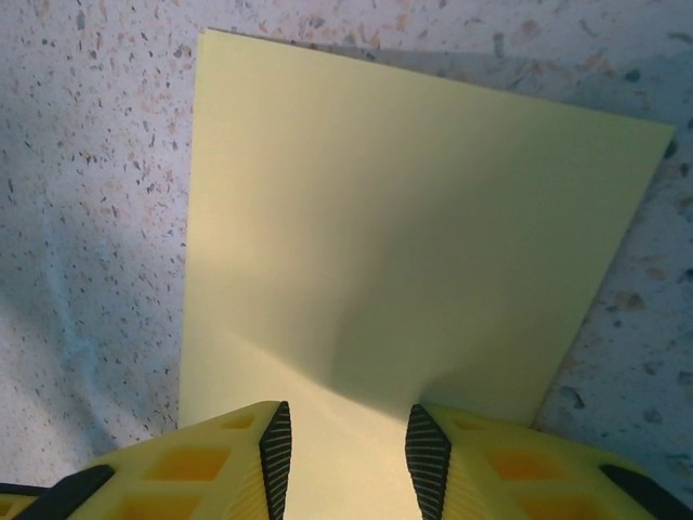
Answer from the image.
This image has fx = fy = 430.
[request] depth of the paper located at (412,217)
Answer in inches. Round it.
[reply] Depth: 3 inches.
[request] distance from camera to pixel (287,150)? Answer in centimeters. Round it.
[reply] Depth: 9 centimeters.
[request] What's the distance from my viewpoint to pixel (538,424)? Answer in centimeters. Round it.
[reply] Pixel (538,424) sits about 8 centimeters away.
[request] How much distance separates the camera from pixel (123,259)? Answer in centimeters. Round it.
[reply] 14 centimeters or so.
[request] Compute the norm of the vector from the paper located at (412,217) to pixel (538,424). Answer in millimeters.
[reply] About 45 millimeters.
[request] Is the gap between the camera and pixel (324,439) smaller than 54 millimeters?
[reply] No.
